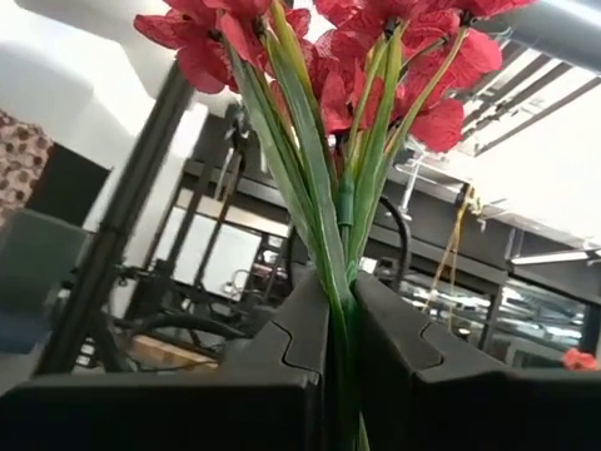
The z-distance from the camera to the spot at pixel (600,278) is 4.113 m.
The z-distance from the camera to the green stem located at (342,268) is 0.094 m.
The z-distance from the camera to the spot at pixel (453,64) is 0.106 m.
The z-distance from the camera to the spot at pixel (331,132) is 0.100 m.
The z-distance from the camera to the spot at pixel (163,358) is 1.543 m.
